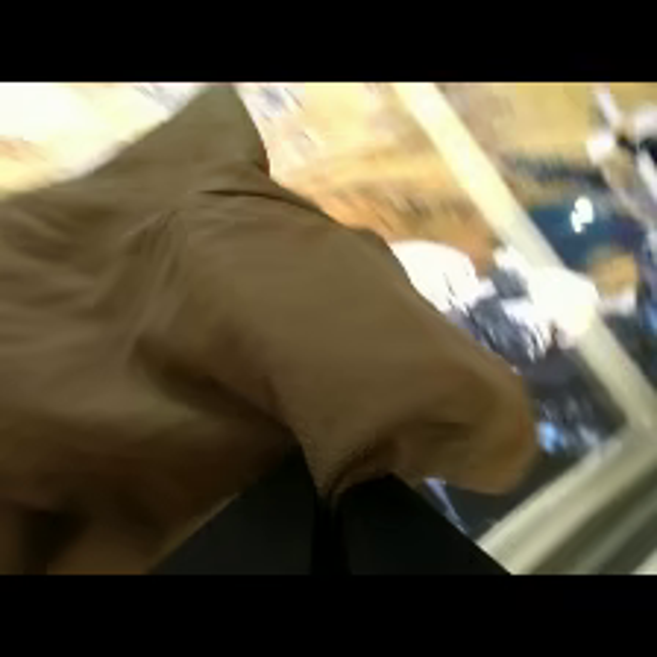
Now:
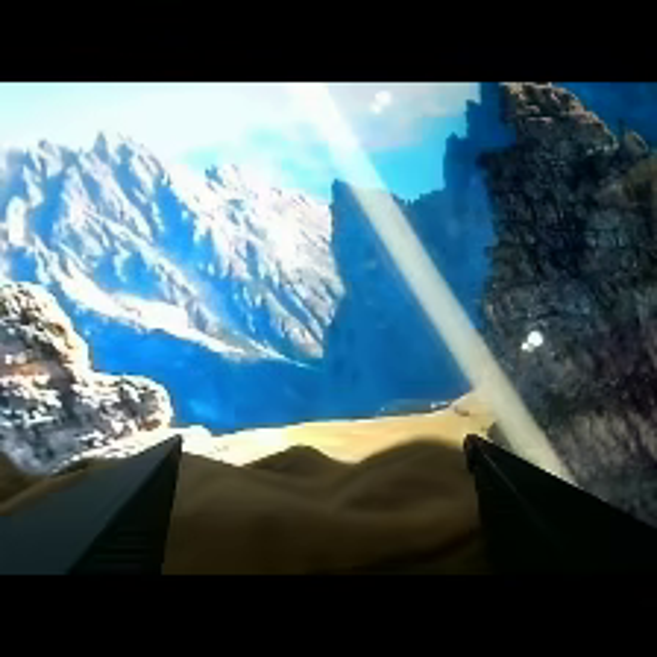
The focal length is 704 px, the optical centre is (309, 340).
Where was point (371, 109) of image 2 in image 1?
out of view
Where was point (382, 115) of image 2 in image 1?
out of view
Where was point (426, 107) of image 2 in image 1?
out of view
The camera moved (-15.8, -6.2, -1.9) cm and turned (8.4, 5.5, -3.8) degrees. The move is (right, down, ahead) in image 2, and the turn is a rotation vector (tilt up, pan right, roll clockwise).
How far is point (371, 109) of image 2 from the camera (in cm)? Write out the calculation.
In image 1: out of view, so can't triangulate
Depth ≈ 50.7 cm
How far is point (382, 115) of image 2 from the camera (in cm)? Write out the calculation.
In image 1: out of view, so can't triangulate
Depth ≈ 51.1 cm
